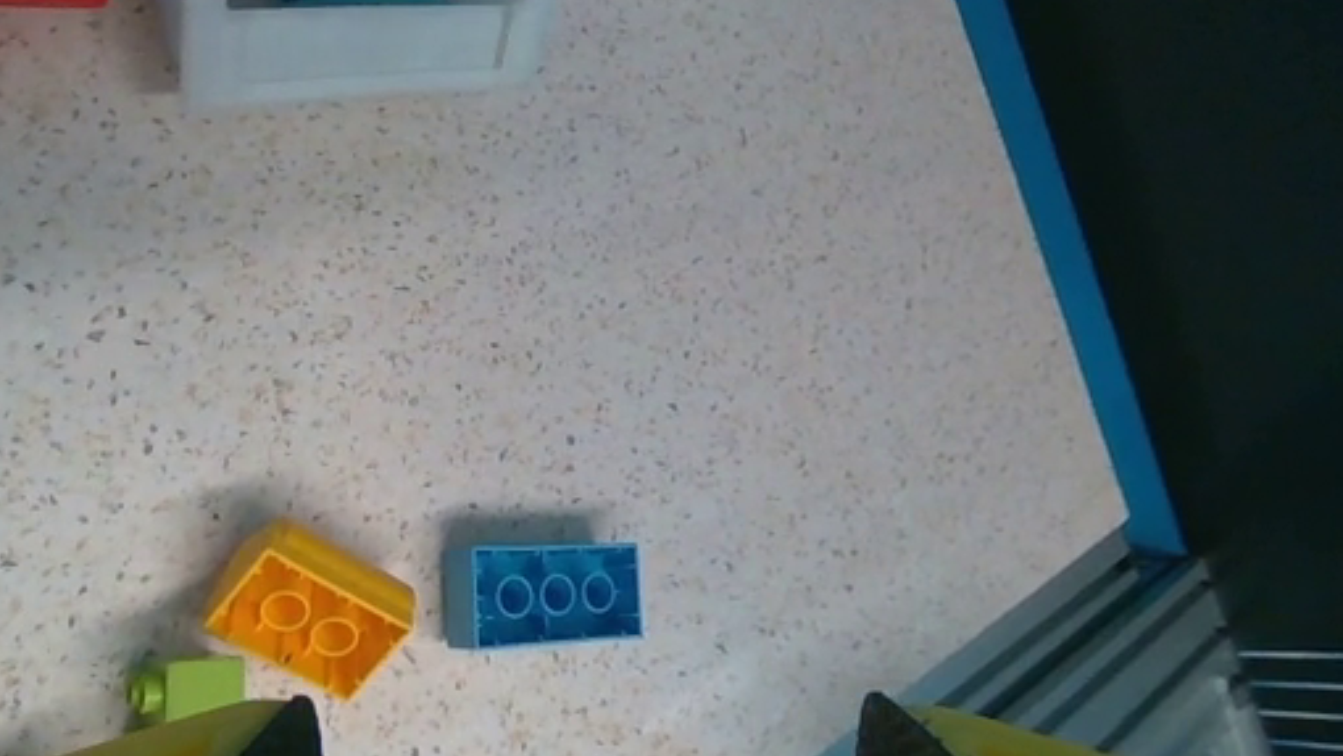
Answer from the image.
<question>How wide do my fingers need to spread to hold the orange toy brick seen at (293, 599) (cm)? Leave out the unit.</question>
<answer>3.5</answer>
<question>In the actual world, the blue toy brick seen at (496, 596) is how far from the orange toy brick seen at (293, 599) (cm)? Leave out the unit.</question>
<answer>6.5</answer>
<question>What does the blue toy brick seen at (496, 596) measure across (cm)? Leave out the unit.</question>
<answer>3.1</answer>
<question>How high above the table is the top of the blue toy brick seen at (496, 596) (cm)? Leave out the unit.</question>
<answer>2.3</answer>
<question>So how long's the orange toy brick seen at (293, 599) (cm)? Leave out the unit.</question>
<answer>5.0</answer>
